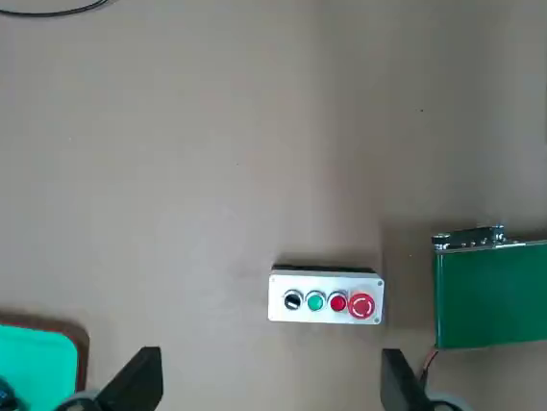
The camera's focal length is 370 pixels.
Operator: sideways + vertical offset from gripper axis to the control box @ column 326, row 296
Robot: Right: 0.049 m; down: 0.092 m
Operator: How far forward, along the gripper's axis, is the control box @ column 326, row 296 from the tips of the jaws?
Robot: 0.386 m
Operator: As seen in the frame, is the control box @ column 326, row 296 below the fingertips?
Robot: No
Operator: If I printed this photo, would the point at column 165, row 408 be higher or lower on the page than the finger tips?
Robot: Lower
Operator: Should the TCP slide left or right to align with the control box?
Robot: Right
